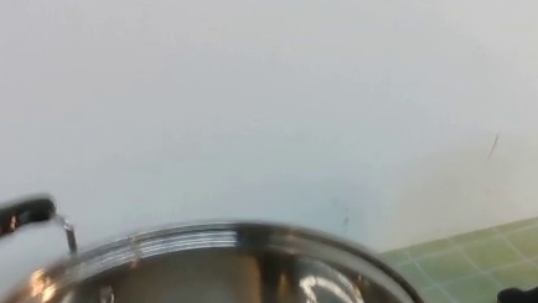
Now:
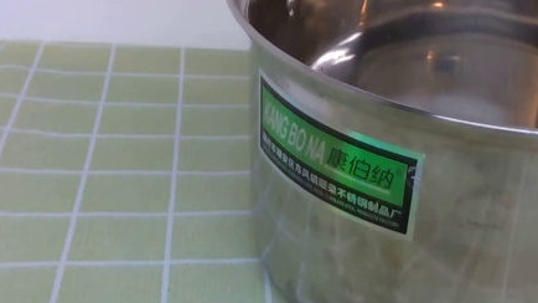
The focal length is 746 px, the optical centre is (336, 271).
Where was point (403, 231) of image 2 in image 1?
out of view
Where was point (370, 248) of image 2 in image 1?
out of view
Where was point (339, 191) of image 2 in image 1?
out of view
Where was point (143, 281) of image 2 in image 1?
out of view
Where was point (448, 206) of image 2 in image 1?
out of view
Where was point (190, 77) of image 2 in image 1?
out of view
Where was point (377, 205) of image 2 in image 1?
out of view
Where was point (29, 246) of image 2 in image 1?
out of view
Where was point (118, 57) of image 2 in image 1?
out of view
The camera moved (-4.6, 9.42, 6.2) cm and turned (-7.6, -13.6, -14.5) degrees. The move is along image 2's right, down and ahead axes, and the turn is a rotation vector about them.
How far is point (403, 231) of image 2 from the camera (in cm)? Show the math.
Match in image 1: out of view, so can't triangulate
Depth ≈ 28.8 cm
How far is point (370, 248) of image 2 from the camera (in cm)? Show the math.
Match in image 1: out of view, so can't triangulate
Depth ≈ 30.2 cm
